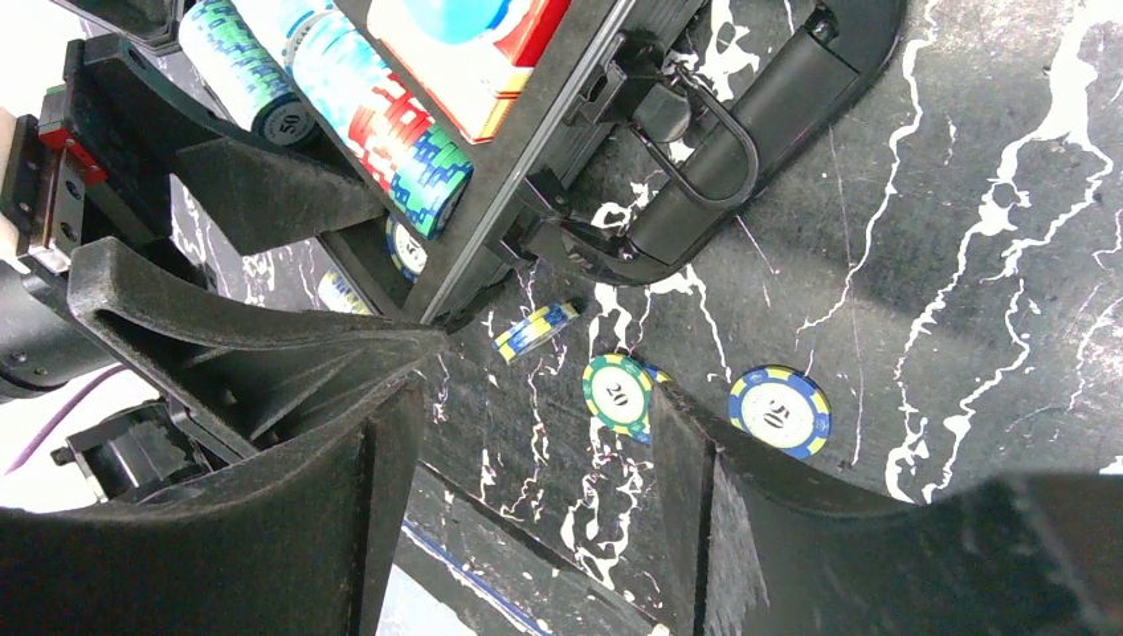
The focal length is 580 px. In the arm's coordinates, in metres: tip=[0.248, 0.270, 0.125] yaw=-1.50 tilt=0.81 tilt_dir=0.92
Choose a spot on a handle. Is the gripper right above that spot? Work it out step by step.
Handle: at (754, 133)
Spot straight below the gripper: (709, 289)
Error right in the image ≈ 0.020 m
Error up in the image ≈ 0.062 m
Image right, in the arm's axes = (cos(yaw), sin(yaw)) = (cos(-1.50), sin(-1.50)) = (0.071, -0.997)
Image up, in the arm's axes = (-sin(yaw), cos(yaw)) = (0.997, 0.071)
Move = error right × image right + error up × image up = 0.020 × (0.071, -0.997) + 0.062 × (0.997, 0.071) = (0.063, -0.016) m
Goal = tip + move = (0.248, 0.270) + (0.063, -0.016) = (0.311, 0.254) m
Length of the move = √(0.063² + (-0.016)²) = 0.065 m
Lined up (within 0.02 m)? 0.065 ≥ 0.02, so no
